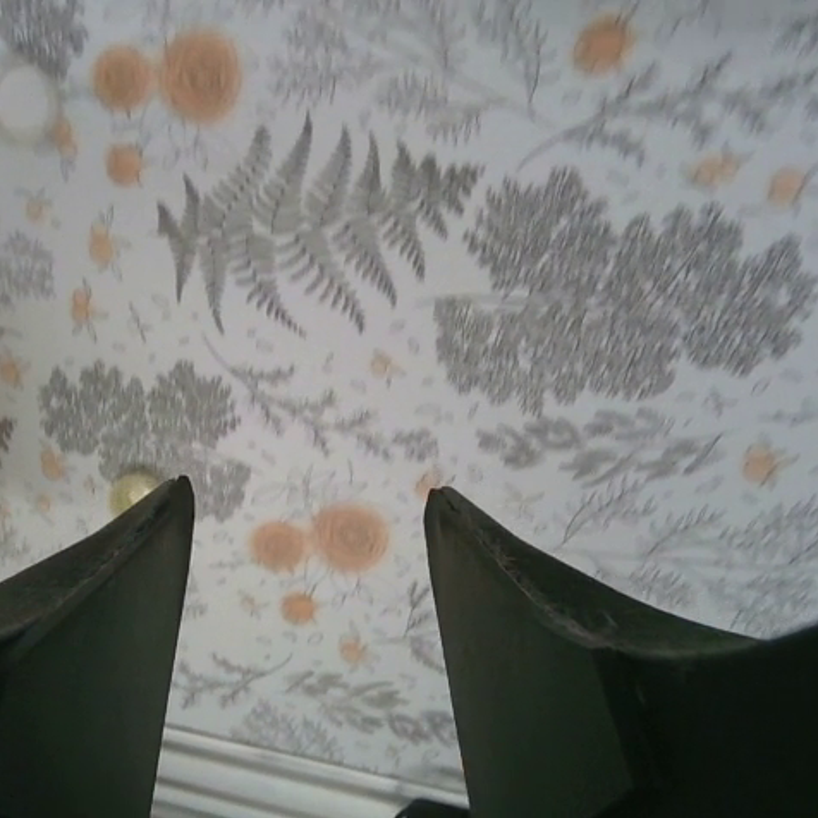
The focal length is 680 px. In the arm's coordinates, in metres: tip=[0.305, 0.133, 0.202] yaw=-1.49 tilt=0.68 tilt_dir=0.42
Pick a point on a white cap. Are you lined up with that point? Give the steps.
White cap: pixel (24, 98)
Spot straight below the gripper: (416, 362)
Error right in the picture ≈ -0.200 m
Error up in the picture ≈ 0.126 m
Picture right, in the arm's axes = (cos(yaw), sin(yaw)) = (cos(-1.49), sin(-1.49)) = (0.081, -0.997)
Picture up, in the arm's axes = (-sin(yaw), cos(yaw)) = (0.997, 0.081)
Move = error right × picture right + error up × picture up = -0.200 × (0.081, -0.997) + 0.126 × (0.997, 0.081) = (0.109, 0.210) m
Target = tip + move = (0.305, 0.133) + (0.109, 0.210) = (0.414, 0.343) m
Length of the move = √(0.109² + 0.210²) = 0.237 m
Lined up (within 0.02 m)? 0.237 ≥ 0.02, so no
